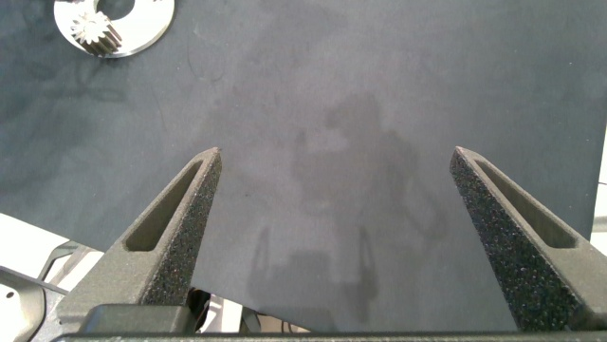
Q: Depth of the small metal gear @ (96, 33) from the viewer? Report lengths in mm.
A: 343
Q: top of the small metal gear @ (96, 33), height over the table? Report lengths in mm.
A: 26
